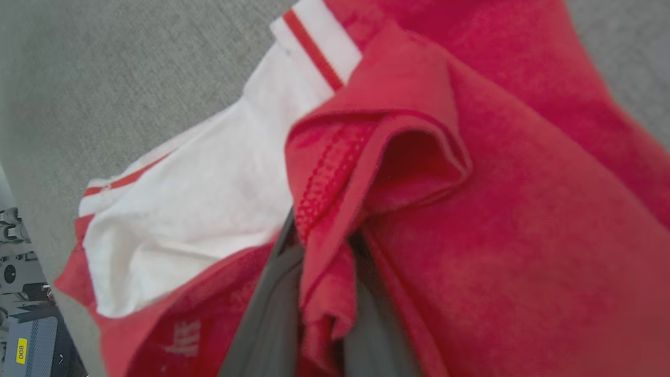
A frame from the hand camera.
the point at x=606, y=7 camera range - 83 millimeters
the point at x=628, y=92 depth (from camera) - 81 millimeters
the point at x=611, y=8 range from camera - 83 millimeters
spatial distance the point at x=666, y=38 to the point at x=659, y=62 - 7 millimeters
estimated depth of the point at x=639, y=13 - 82 millimeters
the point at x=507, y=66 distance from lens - 96 millimeters
